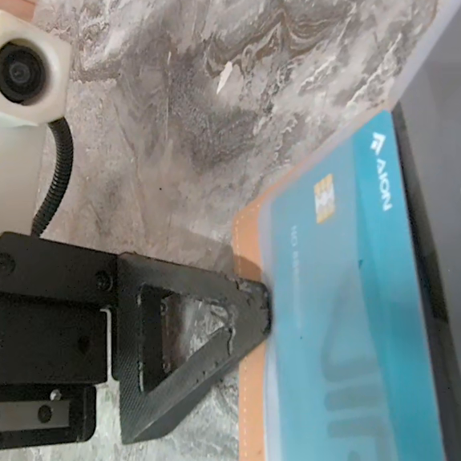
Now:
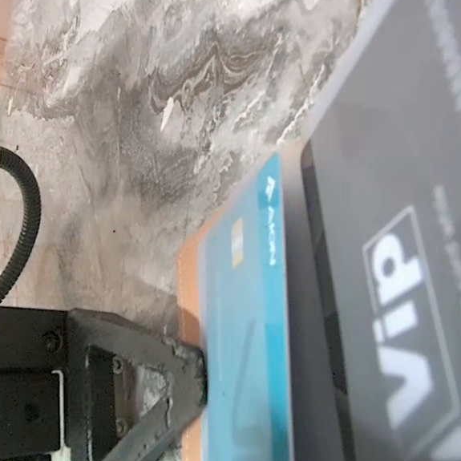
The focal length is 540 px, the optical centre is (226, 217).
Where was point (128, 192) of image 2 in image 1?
[178, 152]
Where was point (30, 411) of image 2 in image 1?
[82, 343]
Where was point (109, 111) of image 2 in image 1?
[157, 74]
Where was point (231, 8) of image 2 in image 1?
out of view
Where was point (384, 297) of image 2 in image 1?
out of view
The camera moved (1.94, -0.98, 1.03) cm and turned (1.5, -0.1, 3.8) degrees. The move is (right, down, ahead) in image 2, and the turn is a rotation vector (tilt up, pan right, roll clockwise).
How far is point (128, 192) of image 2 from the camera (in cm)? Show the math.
Same point in image 1: (178, 152)
Lens distortion: small
Without the rotation = (178, 152) rotated by (-1.5, 0.1, -3.8) degrees = (175, 170)
Disparity in x = 175 - 128 = 47 px
Pixels from centre = 175 - 226 = -51 px
Depth = (focal length · move right - pixels from centre · move ahead) / disparity = (540 · 1.94 - (-51) · 1.03) / 47 = (1047.6 - (-52.53)) / 47 = 1100.13 / 47 = 23.4 cm
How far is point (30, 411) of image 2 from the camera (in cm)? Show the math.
Same point in image 1: (82, 343)
Lens distortion: small, but non-square pixels can throw off triangulation
Estimated depth ≈ 19.2 cm
